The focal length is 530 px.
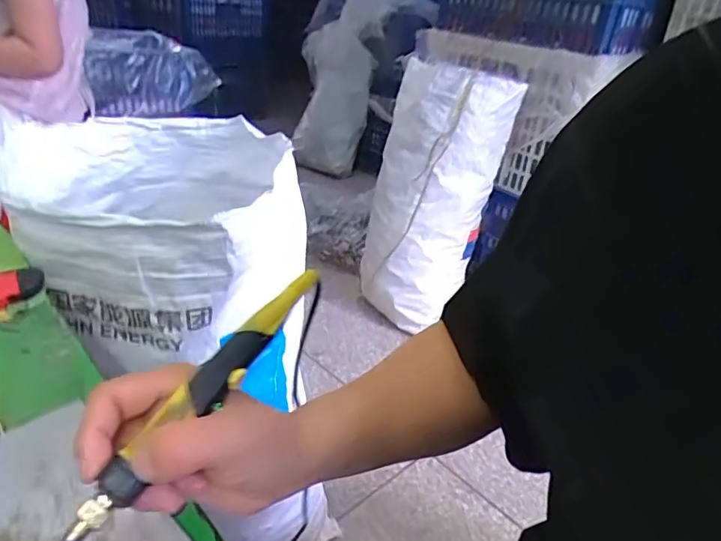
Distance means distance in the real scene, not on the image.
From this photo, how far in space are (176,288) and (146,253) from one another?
0.147 ft

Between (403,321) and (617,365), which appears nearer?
(617,365)

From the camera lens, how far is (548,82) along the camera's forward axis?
146.9 centimetres

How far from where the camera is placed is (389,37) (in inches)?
94.00

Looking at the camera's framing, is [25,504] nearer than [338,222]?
Yes

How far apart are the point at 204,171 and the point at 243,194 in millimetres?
74

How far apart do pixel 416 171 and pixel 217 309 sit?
99.5cm

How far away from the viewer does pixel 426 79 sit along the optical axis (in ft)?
4.989

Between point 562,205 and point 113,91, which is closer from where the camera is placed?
point 562,205

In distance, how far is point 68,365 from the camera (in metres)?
0.410

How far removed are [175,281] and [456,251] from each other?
3.856ft

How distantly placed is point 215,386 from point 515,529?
1057 millimetres

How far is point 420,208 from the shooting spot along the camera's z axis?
1500 millimetres

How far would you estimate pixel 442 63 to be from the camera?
156.6 cm

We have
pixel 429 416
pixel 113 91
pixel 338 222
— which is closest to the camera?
pixel 429 416

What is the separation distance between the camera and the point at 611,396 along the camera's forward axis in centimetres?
29.2

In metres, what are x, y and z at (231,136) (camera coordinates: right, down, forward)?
(-0.189, -0.197, 0.782)

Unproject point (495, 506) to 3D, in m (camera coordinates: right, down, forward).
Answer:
(0.289, 0.506, 1.138)

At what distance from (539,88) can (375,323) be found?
0.846 metres

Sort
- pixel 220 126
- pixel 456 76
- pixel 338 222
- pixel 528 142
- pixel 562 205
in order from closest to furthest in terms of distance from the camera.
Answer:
pixel 562 205, pixel 220 126, pixel 456 76, pixel 528 142, pixel 338 222

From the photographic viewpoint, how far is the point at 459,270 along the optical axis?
5.356 feet

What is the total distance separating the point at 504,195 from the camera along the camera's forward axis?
5.502ft

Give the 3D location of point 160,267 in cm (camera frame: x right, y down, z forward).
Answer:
(-19.8, -0.3, 52.5)
